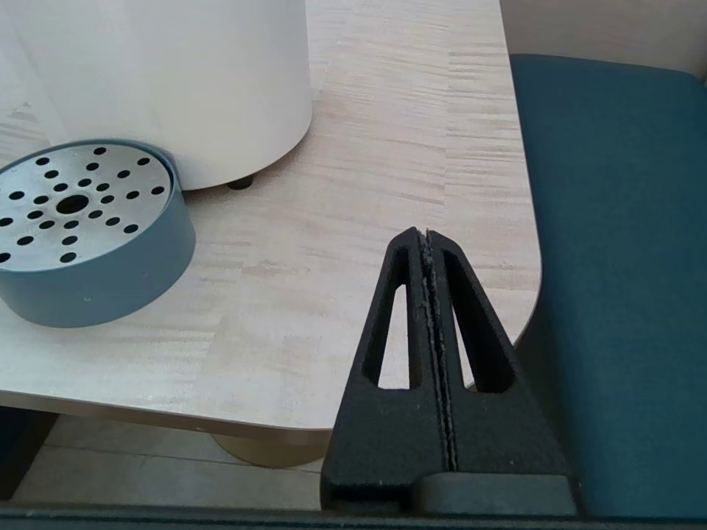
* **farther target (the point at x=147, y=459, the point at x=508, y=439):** The point at x=147, y=459
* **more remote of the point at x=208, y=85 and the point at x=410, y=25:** The point at x=410, y=25
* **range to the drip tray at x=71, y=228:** 27.4 cm
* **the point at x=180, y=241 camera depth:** 30.1 cm
